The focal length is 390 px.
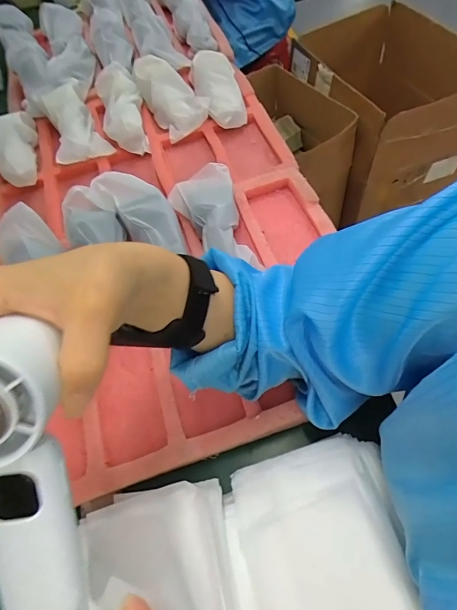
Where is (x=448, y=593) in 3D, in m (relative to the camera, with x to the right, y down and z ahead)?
(0.126, 0.165, 0.224)

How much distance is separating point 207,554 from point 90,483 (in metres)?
0.130

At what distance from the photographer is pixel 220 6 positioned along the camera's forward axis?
105.6 centimetres

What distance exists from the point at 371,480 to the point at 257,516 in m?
0.104

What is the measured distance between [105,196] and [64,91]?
0.936 ft

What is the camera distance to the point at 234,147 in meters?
0.628

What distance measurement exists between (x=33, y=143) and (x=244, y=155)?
1.172ft

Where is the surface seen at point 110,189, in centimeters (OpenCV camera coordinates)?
(-14.5, -14.2, 47.9)

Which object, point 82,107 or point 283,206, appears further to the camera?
point 82,107

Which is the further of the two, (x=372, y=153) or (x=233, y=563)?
(x=372, y=153)

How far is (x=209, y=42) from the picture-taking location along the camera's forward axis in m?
0.681

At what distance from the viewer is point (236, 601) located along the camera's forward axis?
1.031 feet

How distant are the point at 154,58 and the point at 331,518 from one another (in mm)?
707

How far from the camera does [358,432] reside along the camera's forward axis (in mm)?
376

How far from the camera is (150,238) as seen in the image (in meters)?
0.476

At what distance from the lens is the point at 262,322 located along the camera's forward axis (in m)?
0.316

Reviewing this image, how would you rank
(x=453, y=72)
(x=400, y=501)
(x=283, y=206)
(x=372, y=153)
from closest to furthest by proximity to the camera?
(x=400, y=501), (x=283, y=206), (x=372, y=153), (x=453, y=72)

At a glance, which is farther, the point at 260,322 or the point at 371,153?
the point at 371,153

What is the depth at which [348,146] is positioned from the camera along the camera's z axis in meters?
1.048

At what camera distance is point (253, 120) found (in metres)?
0.642

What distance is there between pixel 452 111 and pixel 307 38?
1.664 feet

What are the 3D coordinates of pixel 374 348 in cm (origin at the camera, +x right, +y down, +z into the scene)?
(10.6, 3.1, 28.2)

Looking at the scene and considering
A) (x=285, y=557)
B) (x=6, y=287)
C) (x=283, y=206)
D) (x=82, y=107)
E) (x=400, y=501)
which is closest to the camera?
(x=6, y=287)
